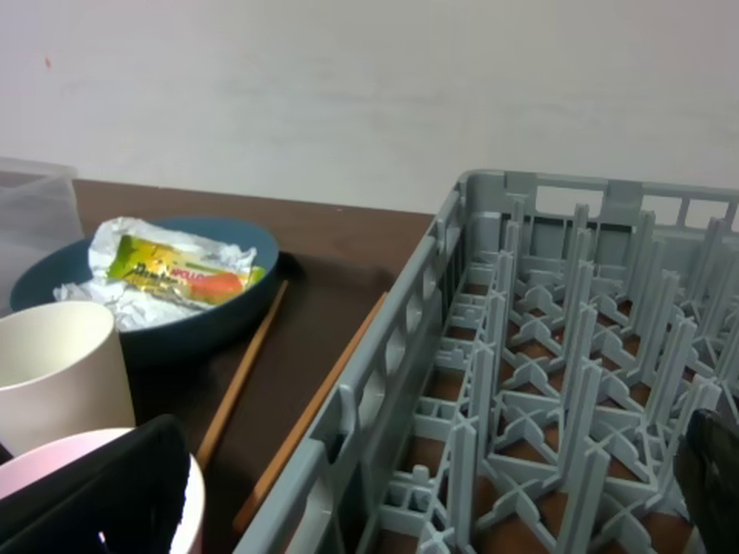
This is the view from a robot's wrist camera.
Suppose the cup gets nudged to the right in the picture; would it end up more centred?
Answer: yes
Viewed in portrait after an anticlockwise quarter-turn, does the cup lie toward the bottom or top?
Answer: bottom
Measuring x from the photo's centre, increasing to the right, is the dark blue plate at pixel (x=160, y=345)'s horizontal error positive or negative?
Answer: negative
